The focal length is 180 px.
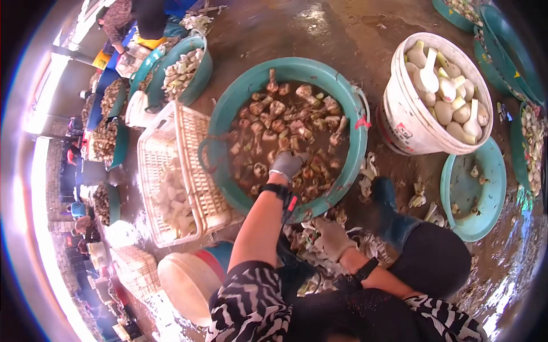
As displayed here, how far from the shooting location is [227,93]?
57.1cm

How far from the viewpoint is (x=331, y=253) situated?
0.356 metres

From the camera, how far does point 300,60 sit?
1.609ft

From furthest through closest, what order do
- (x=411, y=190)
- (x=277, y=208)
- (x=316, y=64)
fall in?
(x=411, y=190) > (x=316, y=64) > (x=277, y=208)

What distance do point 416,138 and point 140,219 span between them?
5.601 feet

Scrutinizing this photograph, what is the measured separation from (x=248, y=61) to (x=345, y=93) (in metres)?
0.593

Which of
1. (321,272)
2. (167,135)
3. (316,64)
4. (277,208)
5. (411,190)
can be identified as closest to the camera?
(277,208)

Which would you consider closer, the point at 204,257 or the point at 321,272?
the point at 204,257

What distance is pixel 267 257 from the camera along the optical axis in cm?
29.3

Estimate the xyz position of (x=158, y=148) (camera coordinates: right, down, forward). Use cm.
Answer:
(-66.6, -14.0, 73.0)

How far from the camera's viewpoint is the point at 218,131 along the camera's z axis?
0.606 m

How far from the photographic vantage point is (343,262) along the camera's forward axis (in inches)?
13.44

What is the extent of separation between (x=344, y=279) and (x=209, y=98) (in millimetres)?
988

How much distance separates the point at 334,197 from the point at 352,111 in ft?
0.836

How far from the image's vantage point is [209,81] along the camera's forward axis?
80.9cm

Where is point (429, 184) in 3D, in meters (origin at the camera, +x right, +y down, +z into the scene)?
(0.547, 0.034, 0.510)

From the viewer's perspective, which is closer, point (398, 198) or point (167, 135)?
point (398, 198)

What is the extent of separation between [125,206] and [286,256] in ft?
5.323

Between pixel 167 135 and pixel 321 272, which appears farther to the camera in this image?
pixel 167 135

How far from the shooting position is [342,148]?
1.710ft

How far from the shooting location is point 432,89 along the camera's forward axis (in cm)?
22.8

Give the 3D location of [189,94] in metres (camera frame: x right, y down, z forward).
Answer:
(-0.476, -0.401, 0.700)

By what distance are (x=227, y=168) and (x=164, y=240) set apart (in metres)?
0.439
